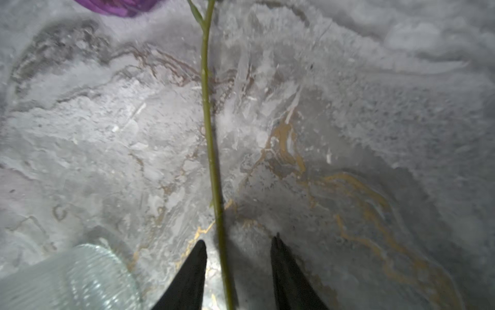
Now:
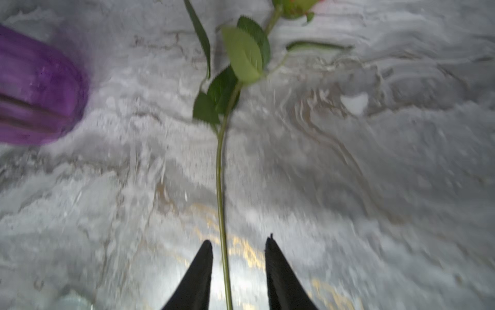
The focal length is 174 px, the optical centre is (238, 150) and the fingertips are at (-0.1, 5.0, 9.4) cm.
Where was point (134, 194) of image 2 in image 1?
[232, 127]
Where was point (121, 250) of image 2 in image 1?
[190, 206]
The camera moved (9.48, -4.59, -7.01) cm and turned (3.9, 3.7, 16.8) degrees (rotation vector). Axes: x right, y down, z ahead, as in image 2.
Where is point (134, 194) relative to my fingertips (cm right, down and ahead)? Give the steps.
Same point in image 1: (232, 127)
Lens distortion: small
Corrected for the turn = (232, 127) rotated by (-3.9, -3.7, -16.8) degrees = (216, 143)
Disparity in x = 216 - 134 = 82 px
Pixels from centre = 216 - 238 = -22 px
Depth = (focal length * move right - pixels from centre * move ahead) / disparity = (174 * 9.48 - (-22) * (-7.01)) / 82 = (1649.52 - 154.22) / 82 = 1495.3 / 82 = 18.2 cm
Right of the camera ≈ -10.9 cm
Down from the camera ≈ 4.3 cm
Offset = (right, down, depth) - fingertips = (-10.9, 4.3, 18.2) - (-0.1, 5.0, 9.4) = (-10.8, -0.7, 8.8) cm
Between the fingers? no
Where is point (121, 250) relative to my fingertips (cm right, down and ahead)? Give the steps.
Same point in image 1: (190, 206)
Lens distortion: small
Corrected for the turn = (190, 206) rotated by (-3.9, -3.7, -16.8) degrees = (197, 234)
Disparity in x = 197 - 121 = 76 px
Pixels from centre = 197 - 238 = -41 px
Depth = (focal length * move right - pixels from centre * move ahead) / disparity = (174 * 9.48 - (-41) * (-7.01)) / 76 = (1649.52 - 287.41) / 76 = 1362.11 / 76 = 17.9 cm
Right of the camera ≈ -12.1 cm
Down from the camera ≈ 9.7 cm
Offset = (right, down, depth) - fingertips = (-12.1, 9.7, 17.9) - (-0.1, 5.0, 9.4) = (-12.0, 4.7, 8.5) cm
Between the fingers? no
